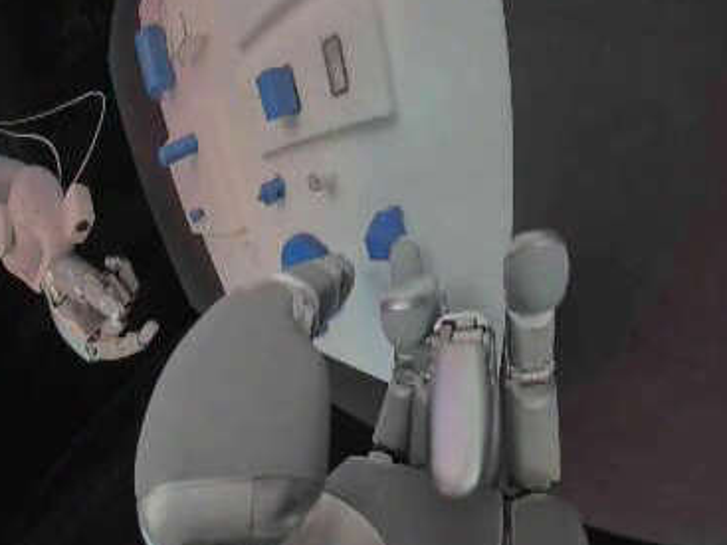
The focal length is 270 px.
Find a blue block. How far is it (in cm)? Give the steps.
Pixel: (276, 86)
Endpoints: (272, 67), (284, 117)
Span in pixels = √((284 - 272)² + (117 - 67)²) = 51 px
Actual span ≈ 2.4 cm
Depth = focal length × actual span / span in pixels = 270 × 2.4 / 51 = 12.7 cm
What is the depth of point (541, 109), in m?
0.081
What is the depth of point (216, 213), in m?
0.266
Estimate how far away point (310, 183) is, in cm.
15.3
